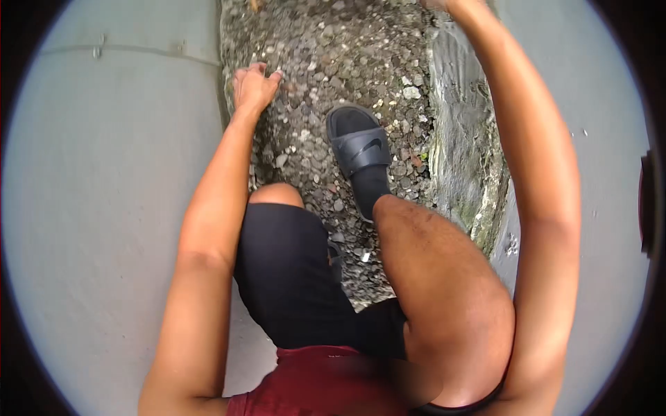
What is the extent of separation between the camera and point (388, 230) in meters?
0.292

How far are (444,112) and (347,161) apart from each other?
245 mm

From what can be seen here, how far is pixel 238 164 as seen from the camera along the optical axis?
0.261m

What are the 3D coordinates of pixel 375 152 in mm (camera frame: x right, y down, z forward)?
(95, -105, 415)

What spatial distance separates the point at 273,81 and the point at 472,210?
43.9 centimetres

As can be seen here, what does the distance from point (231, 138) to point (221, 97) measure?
0.209 m

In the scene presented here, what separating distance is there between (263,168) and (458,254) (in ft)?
1.460

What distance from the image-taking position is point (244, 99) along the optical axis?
0.296m

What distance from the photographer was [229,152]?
0.258 m

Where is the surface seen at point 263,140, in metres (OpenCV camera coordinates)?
(-0.150, -0.148, 0.464)

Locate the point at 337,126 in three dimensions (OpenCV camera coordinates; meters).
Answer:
(0.020, -0.165, 0.433)

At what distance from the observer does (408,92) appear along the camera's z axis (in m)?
0.400

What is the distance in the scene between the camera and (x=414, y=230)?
24.8 centimetres

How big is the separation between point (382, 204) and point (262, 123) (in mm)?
321

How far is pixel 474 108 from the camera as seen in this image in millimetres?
277

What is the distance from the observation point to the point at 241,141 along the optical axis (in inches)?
10.66

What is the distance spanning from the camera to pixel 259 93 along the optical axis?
295mm

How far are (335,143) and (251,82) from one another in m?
0.207
